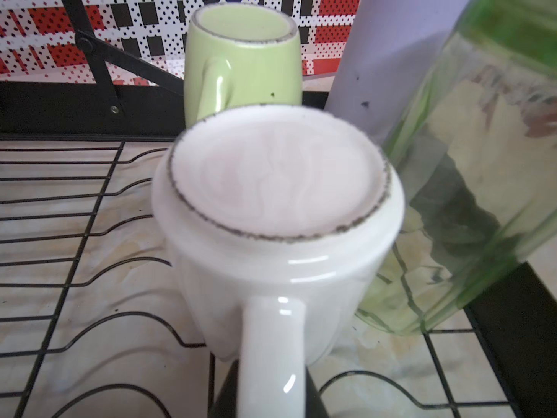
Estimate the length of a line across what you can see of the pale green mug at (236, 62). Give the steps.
Actual size: about 6.2 cm
Opposite edges: (184, 67), (301, 57)
Size in the image = sqrt((301 - 184)^2 + (67 - 57)^2) = 117 px
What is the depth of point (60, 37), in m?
0.30
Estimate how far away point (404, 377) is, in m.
0.15
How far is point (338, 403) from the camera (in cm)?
14.4
